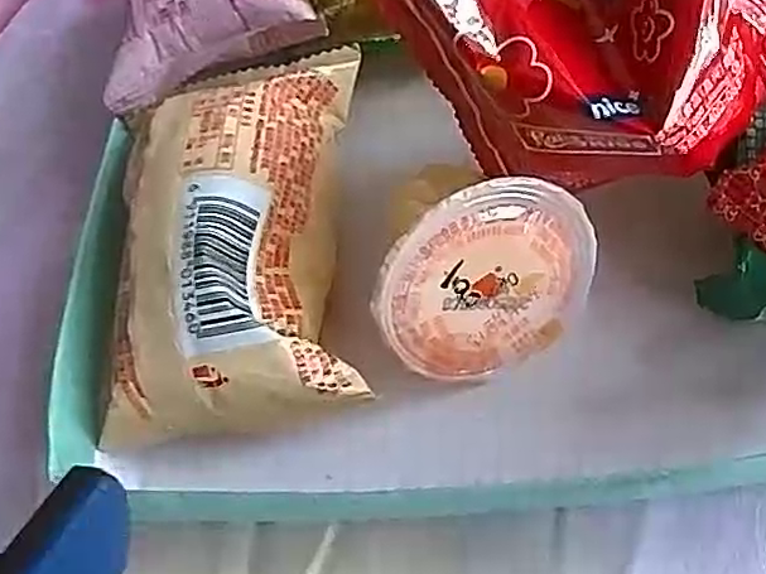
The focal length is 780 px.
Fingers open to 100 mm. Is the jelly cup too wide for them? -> No
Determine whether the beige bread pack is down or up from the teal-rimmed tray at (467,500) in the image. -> Up
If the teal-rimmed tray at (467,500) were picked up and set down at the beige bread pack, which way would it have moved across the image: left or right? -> Left
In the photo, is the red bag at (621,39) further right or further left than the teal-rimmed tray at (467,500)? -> Right
